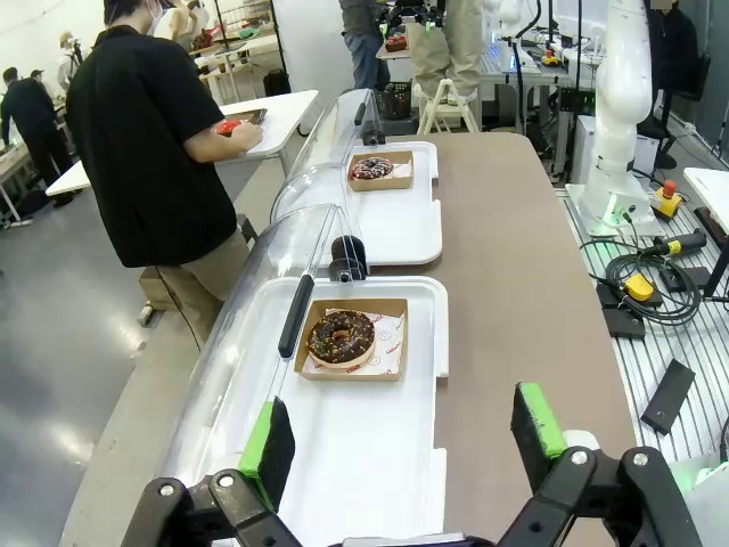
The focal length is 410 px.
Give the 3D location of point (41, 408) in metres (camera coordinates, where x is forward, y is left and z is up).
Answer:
(1.423, 1.420, -0.570)

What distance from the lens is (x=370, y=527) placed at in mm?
375

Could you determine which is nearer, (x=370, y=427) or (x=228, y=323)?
(x=370, y=427)

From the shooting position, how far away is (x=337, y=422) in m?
0.477

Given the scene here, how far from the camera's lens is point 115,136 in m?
0.705

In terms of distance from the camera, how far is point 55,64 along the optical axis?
3.093 metres

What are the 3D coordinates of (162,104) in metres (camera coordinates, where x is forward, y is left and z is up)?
(0.718, 0.389, 0.359)

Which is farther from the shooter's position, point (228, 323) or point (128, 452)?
point (128, 452)

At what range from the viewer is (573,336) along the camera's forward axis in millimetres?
564

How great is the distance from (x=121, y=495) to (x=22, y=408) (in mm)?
791

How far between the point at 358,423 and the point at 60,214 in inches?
137.72

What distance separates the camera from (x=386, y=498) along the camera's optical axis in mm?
402

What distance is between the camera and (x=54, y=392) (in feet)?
4.912

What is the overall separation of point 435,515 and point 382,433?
0.118 metres

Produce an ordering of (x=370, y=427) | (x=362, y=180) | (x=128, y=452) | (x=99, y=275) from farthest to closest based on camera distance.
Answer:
(x=99, y=275) > (x=128, y=452) > (x=362, y=180) > (x=370, y=427)

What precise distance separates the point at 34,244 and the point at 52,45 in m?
2.342

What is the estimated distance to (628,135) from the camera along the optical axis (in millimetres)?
838

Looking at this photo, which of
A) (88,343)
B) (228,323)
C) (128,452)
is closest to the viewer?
(228,323)

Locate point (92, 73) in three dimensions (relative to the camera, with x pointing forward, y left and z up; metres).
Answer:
(0.647, 0.537, 0.427)

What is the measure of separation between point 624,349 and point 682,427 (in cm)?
21.5

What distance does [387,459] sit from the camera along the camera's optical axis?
1.436 feet

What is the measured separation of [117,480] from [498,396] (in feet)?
4.548

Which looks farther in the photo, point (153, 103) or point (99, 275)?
point (99, 275)
